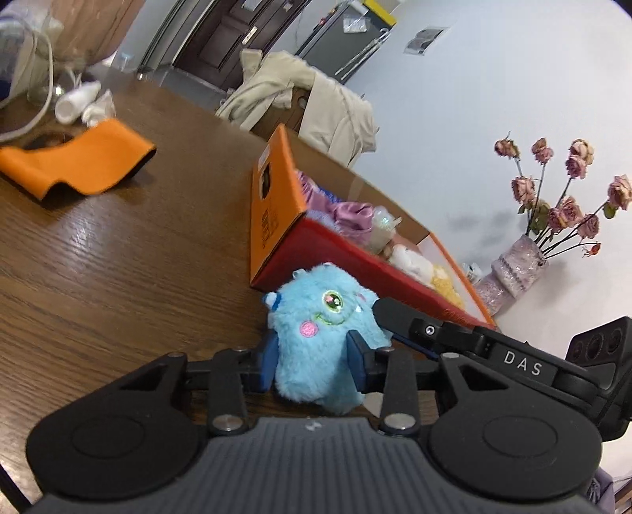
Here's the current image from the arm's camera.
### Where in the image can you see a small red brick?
I can't see the small red brick here.

### what is distance of the dark brown wood-grain table seen at (119,257) to the camera
Measure in inches. Reply in plain English.
The depth of the dark brown wood-grain table seen at (119,257) is 5.9 inches.

### Locate the box with one point.
(277,214)

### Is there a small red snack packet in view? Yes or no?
No.

